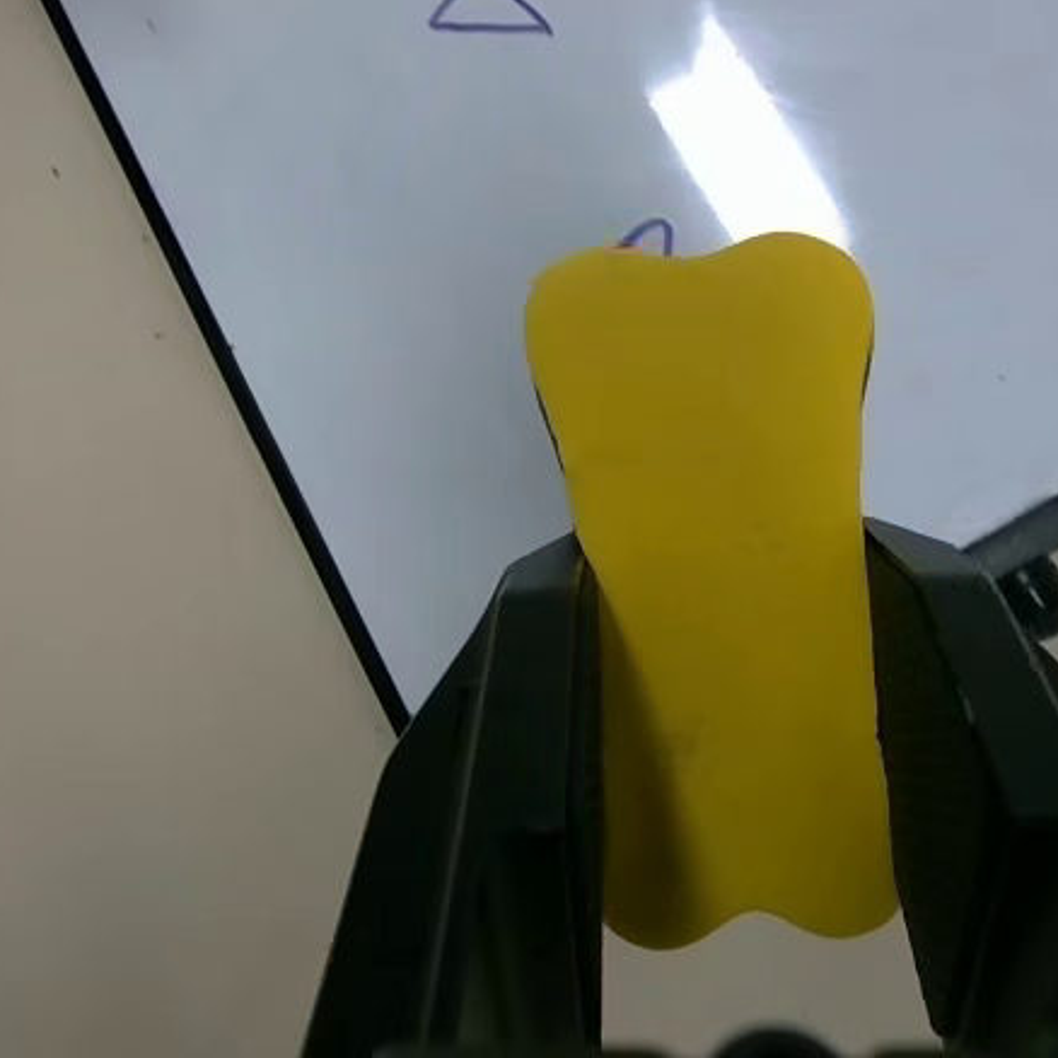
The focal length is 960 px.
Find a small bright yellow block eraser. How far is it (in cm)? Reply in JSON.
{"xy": [699, 380], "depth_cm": 9.3}
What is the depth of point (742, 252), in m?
0.10
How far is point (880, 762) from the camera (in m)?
0.09
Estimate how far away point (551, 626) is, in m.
0.08
